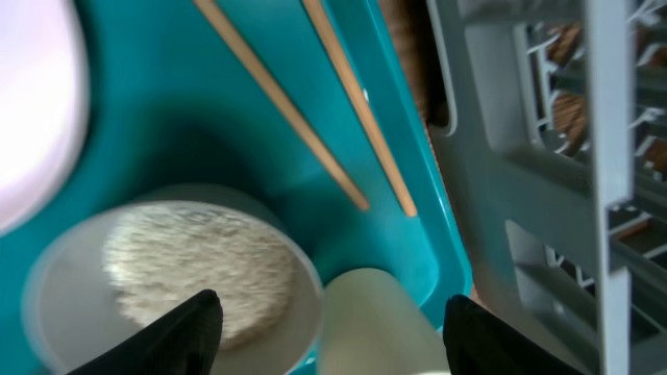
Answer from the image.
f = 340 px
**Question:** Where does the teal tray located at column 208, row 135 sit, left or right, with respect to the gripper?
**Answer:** left

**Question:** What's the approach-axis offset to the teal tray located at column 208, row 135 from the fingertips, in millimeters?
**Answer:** about 87mm

